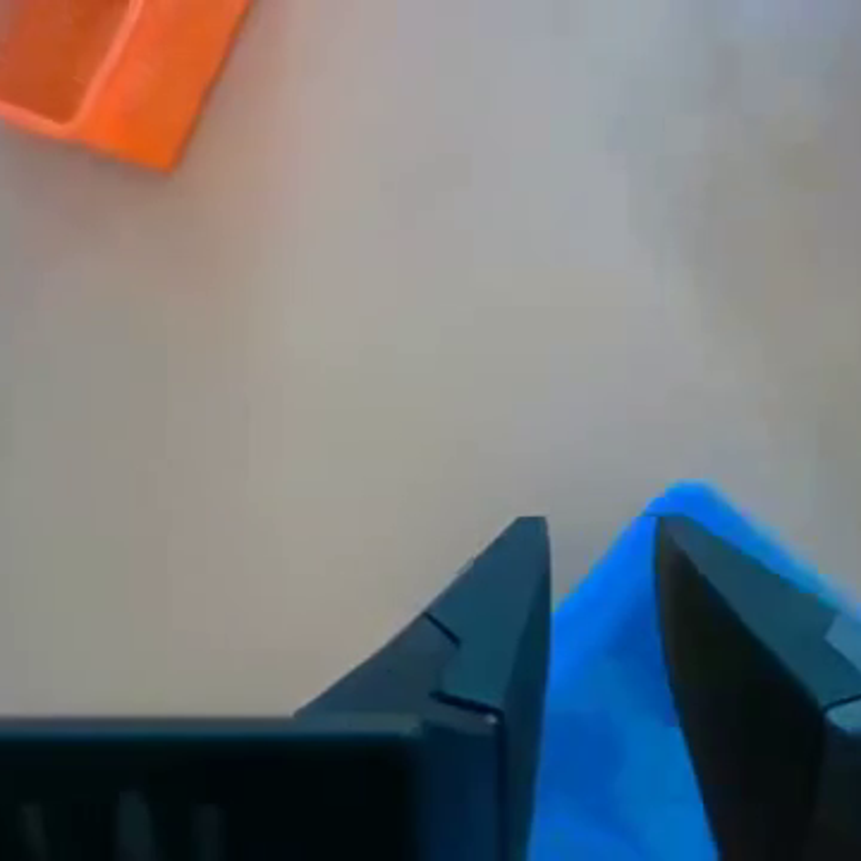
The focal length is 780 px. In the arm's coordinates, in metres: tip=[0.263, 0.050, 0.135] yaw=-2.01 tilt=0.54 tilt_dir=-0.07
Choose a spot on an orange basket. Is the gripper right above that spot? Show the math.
Orange basket: pixel (27, 70)
Going straight down, the gripper lands at: (676, 557)
Gap right in the image: about -0.250 m
Gap up in the image: about 0.191 m
Image right, in the arm's axes = (cos(yaw), sin(yaw)) = (cos(-2.01), sin(-2.01)) = (-0.425, -0.905)
Image up, in the arm's axes = (-sin(yaw), cos(yaw)) = (0.905, -0.425)
Move = gap right * image right + gap up * image up = -0.250 * (-0.425, -0.905) + 0.191 * (0.905, -0.425) = (0.279, 0.145) m
New position = tip + move = (0.263, 0.050) + (0.279, 0.145) = (0.542, 0.195) m
Length of the move = sqrt(0.279^2 + 0.145^2) = 0.314 m
Lined up (within 0.02 m)? 0.314 >= 0.02, so no
